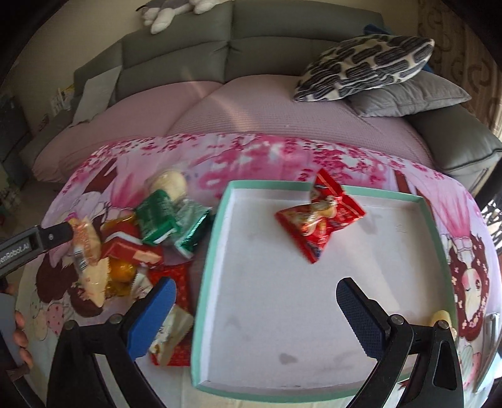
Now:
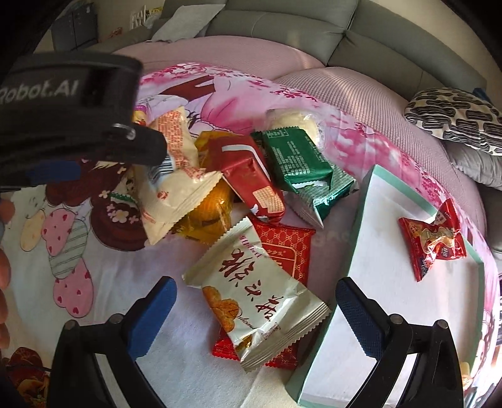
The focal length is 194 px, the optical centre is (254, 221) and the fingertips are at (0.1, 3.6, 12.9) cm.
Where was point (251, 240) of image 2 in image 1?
[144, 286]
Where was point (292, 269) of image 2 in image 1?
[176, 295]
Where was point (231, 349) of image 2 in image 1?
[154, 356]
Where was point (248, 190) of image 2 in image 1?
[130, 257]
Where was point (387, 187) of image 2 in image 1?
[253, 191]
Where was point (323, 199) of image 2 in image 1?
[181, 239]
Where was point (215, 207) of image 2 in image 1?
[126, 271]
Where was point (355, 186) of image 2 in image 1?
[213, 212]
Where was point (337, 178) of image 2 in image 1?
[193, 215]
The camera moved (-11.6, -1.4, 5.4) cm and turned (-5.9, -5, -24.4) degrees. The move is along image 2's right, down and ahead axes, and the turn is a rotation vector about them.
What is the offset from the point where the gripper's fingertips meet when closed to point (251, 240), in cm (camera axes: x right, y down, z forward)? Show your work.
In image 1: (144, 286)
Lens distortion: too large to triangulate
Depth by eye ≈ 13.5 cm
Right of the camera = (x - centre x) * depth / focal length = (251 - 254) * 13.5 / 194 = -0.2 cm
Down from the camera = (y - centre y) * depth / focal length = (240 - 221) * 13.5 / 194 = 1.3 cm
Offset = (right, down, depth) - fingertips = (-0.2, 1.3, 13.5) - (0.1, 3.6, 12.9) = (-0.3, -2.3, 0.6) cm
If I closed now, would that point be between the fingertips? no
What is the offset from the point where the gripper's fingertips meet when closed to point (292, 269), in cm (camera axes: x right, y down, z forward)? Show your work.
In image 1: (176, 295)
Lens distortion: too large to triangulate
Depth by eye ≈ 14.0 cm
Right of the camera ≈ 2.9 cm
Down from the camera ≈ 3.6 cm
Offset = (right, down, depth) - fingertips = (2.9, 3.6, 14.0) - (0.1, 3.6, 12.9) = (2.8, 0.0, 1.1) cm
If I closed now, would that point be between the fingertips? maybe
